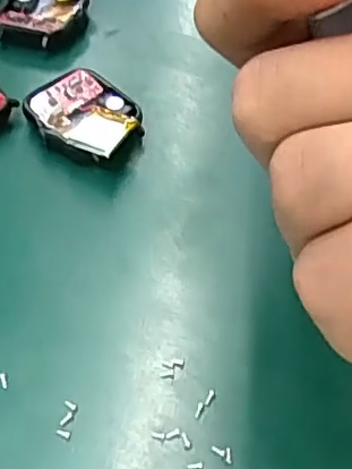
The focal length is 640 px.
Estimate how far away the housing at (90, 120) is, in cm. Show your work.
Endpoints: (53, 79), (113, 159)
Real size ≈ 4.2 cm
Size in pixels = √((113 - 53)² + (159 - 79)²) = 100 px
Depth = focal length · real size / size in pixels = 640 · 4.2 / 100 = 26.9 cm
